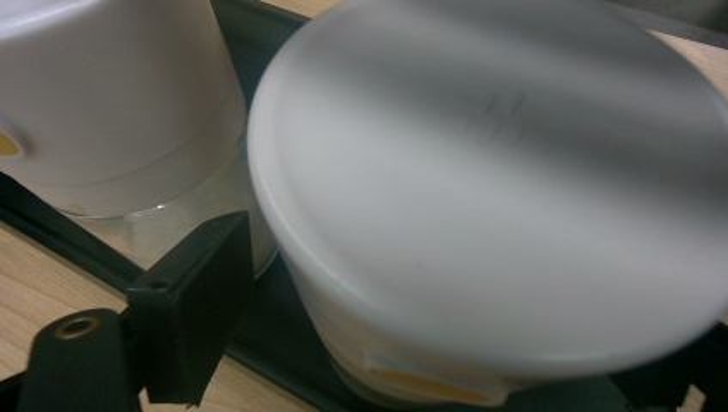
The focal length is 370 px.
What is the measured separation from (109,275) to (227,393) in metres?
0.075

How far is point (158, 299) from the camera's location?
6.3cm

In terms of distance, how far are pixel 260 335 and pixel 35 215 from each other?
129mm

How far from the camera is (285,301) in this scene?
0.520 feet

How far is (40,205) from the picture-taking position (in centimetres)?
18.0

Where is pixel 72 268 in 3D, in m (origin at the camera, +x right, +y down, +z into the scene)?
(-0.141, 0.029, 0.180)

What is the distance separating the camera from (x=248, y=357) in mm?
145

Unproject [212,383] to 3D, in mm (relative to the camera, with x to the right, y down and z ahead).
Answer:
(-64, 74, 157)

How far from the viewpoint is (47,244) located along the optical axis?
0.569 ft

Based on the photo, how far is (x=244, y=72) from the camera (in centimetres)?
23.0

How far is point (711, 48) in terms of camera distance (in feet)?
0.853

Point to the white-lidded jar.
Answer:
[507,187]

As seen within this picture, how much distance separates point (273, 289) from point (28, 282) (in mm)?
122

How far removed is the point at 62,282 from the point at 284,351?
118mm

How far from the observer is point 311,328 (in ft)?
0.503
